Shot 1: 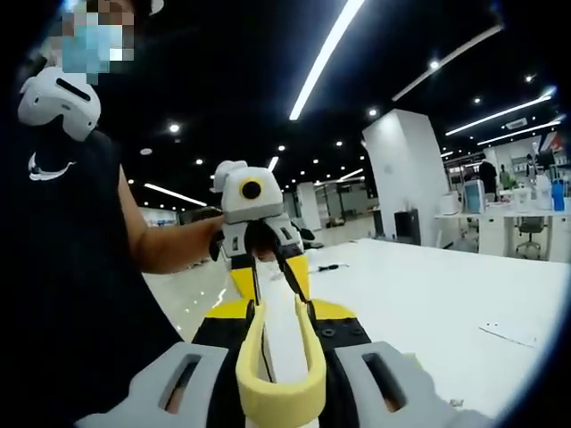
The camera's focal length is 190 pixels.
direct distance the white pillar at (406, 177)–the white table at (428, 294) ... 255.7 centimeters
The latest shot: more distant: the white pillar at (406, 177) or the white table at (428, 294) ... the white pillar
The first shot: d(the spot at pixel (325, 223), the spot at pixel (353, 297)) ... 520.3 centimeters
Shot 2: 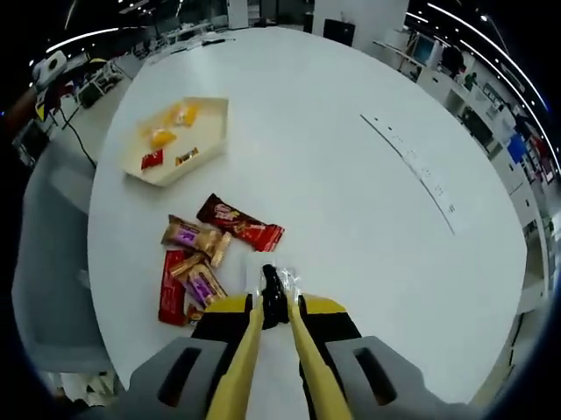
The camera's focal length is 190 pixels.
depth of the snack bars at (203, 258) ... 17.9 centimeters
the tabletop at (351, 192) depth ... 23.1 centimeters
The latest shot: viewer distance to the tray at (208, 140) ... 26.3 centimeters
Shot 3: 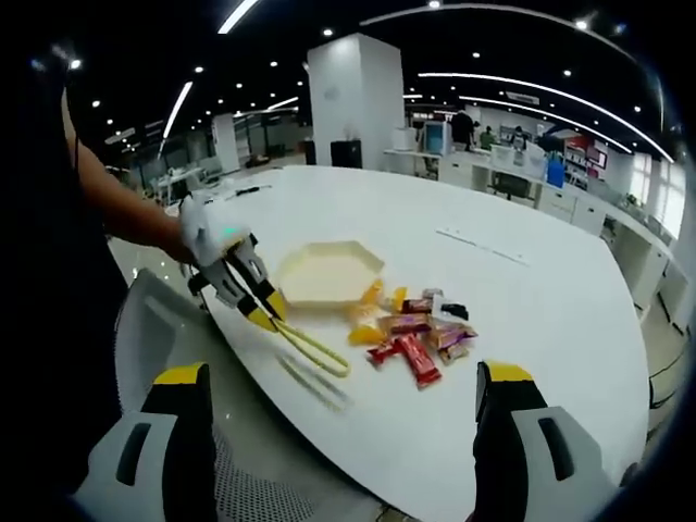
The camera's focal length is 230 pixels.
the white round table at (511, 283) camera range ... 40.2 centimeters
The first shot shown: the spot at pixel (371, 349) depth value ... 5.5 centimeters
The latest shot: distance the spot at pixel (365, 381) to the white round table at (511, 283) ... 37.7 centimeters
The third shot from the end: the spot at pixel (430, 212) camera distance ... 228.9 centimeters
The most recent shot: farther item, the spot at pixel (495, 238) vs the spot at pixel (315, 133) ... the spot at pixel (315, 133)
